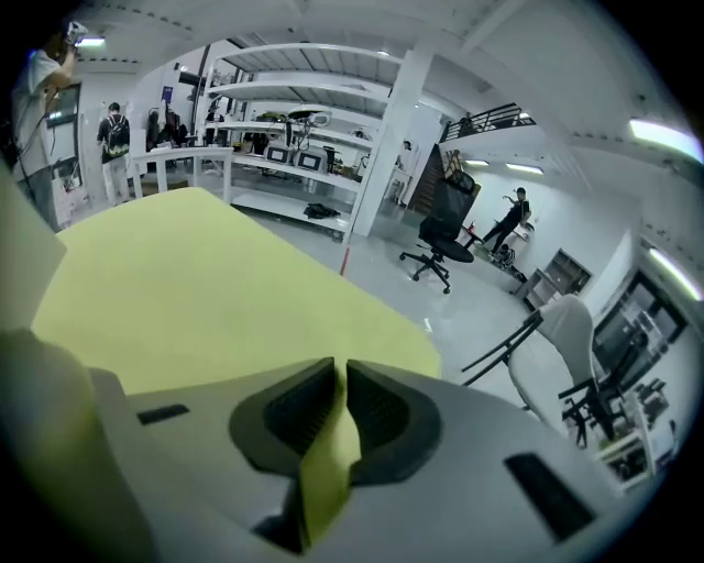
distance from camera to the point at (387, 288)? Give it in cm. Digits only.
137.0

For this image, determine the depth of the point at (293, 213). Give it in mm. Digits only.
1651

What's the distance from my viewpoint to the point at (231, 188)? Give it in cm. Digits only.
192.2

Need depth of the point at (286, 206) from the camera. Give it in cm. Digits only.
178.1

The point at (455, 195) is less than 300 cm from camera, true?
yes

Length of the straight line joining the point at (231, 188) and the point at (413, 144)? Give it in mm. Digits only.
3663

